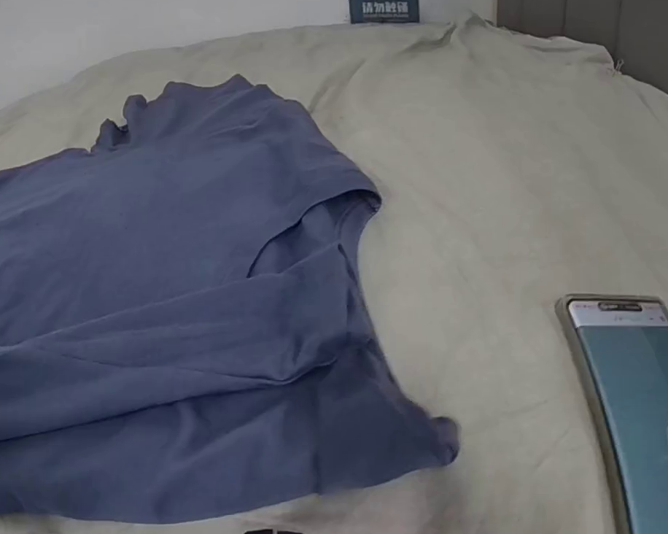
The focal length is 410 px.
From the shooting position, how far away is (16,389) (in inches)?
5.86

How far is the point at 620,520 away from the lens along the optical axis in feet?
0.395

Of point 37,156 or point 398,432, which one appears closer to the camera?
point 398,432

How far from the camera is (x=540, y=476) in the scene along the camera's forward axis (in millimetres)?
140

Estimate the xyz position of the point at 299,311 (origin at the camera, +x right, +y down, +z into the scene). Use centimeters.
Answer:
(-1.7, 2.1, 20.2)

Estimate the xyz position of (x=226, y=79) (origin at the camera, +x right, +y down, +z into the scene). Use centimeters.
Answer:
(-13.7, -26.2, 52.7)

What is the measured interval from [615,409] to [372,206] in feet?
0.593

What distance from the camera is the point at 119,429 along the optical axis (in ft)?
0.498

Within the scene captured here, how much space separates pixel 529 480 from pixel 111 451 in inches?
6.86

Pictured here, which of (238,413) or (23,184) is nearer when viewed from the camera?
(238,413)

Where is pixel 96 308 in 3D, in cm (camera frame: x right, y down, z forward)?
(-13.6, 2.0, 21.2)

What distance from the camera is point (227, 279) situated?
0.220 meters

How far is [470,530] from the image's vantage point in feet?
0.414

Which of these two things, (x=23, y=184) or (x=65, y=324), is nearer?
(x=65, y=324)

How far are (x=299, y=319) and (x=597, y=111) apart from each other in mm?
421

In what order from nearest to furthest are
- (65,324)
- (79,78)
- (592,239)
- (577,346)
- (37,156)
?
(577,346)
(65,324)
(592,239)
(37,156)
(79,78)

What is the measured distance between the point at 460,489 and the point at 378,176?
0.213 m

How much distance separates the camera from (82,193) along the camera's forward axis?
1.030 ft

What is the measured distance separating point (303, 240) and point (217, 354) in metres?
0.088

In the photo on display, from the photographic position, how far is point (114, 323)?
7.34 inches

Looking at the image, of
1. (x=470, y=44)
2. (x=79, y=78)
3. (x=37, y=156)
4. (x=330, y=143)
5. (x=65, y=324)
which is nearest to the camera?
(x=65, y=324)

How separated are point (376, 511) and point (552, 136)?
13.83 inches

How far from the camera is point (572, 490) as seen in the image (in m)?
0.134
